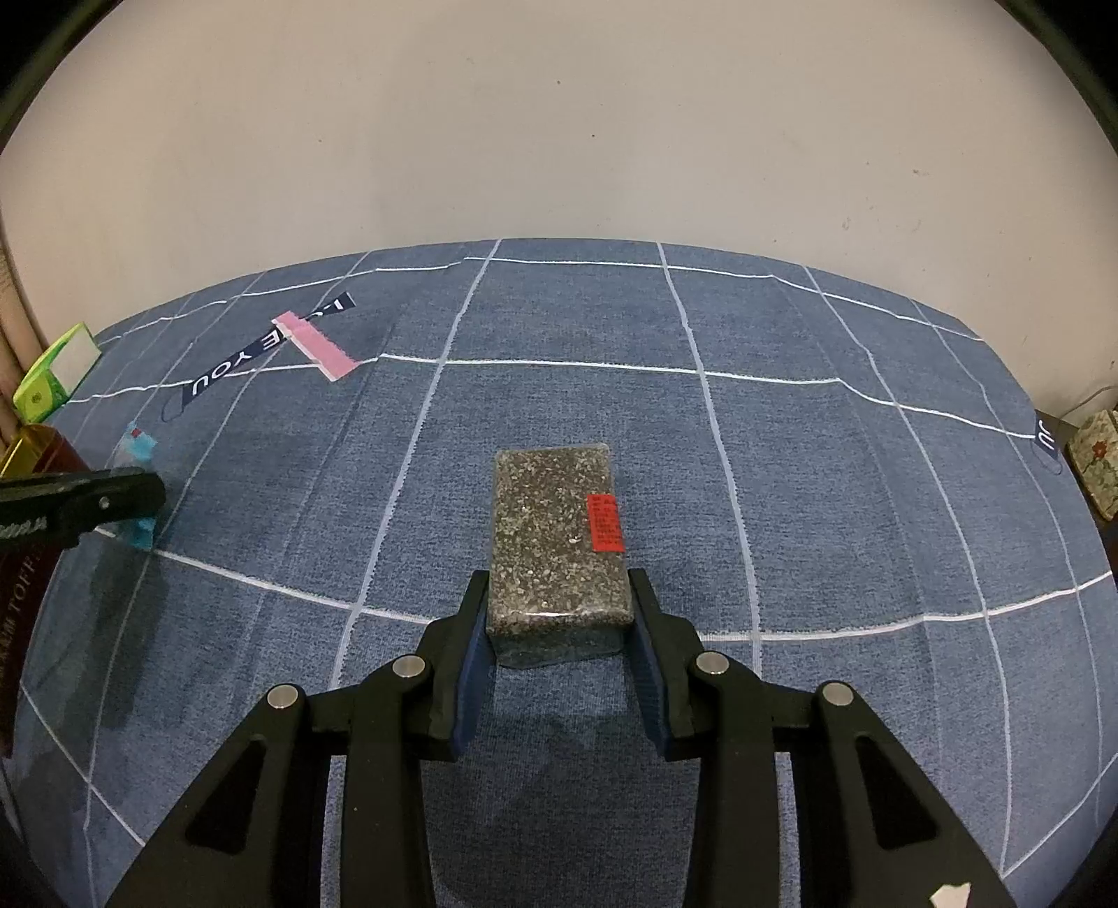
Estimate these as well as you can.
Prompt: Camera-frame coordinates of the speckled bar (x forward, y left, z up), in centimetres?
Response: (10.1, -0.1, -3.0)

